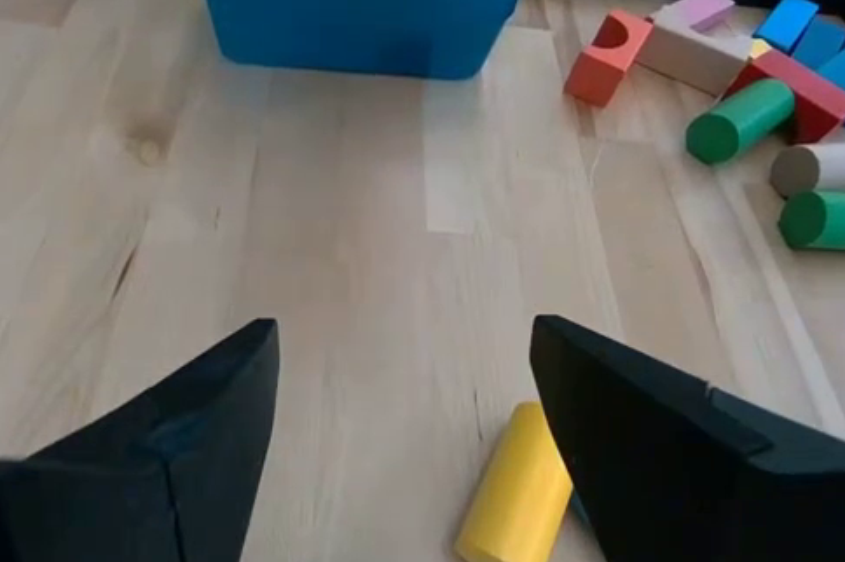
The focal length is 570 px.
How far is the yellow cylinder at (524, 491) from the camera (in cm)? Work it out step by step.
Physical span ≈ 3.0 cm
Endpoints: (482, 477), (566, 505)
Apparent span = √((566 - 482)² + (505 - 477)²) = 89 px
Distance = focal length · physical span / apparent span = 570 · 3.0 / 89 = 19.2 cm
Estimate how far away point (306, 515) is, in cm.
21.2
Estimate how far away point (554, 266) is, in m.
0.286
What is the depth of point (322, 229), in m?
0.288
